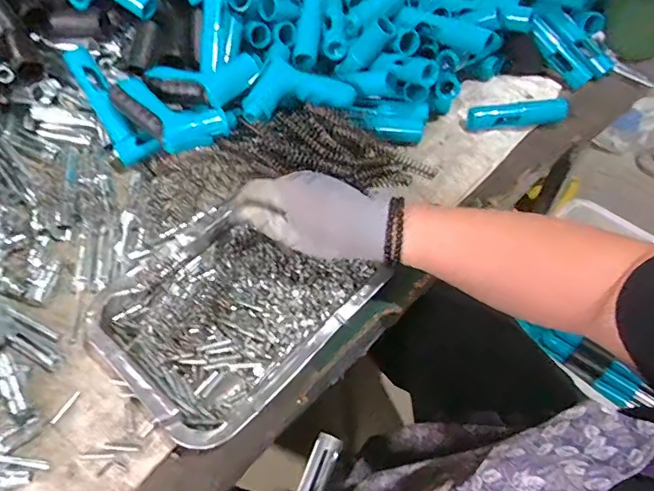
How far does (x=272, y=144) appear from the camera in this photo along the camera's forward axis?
0.545m

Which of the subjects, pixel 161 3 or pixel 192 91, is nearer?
pixel 192 91

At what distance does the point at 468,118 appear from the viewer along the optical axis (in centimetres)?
62.2

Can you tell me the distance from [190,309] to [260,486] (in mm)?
539

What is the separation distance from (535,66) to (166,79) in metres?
0.497

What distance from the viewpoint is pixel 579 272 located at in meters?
0.396

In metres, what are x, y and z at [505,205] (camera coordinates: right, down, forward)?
(0.207, -0.046, 0.570)

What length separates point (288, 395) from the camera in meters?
0.422

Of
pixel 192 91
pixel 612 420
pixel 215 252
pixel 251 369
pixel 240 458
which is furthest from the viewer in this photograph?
pixel 192 91

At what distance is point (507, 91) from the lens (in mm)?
670

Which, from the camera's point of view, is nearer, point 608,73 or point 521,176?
point 521,176

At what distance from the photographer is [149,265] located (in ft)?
1.550

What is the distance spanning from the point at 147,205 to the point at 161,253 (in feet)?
0.222

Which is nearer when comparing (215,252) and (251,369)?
(251,369)

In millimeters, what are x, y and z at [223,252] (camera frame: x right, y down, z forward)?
(-106, 8, 504)

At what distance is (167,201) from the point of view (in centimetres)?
51.7

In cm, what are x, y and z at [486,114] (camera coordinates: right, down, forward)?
(20.0, -16.4, 61.6)

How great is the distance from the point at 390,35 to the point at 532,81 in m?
0.227

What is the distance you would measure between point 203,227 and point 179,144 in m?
0.106

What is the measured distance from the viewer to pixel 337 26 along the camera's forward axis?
0.643 metres

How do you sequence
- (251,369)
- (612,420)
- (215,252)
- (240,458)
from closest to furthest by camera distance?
(612,420), (240,458), (251,369), (215,252)

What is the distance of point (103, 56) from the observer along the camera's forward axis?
0.624 metres

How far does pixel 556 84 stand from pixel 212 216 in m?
0.507
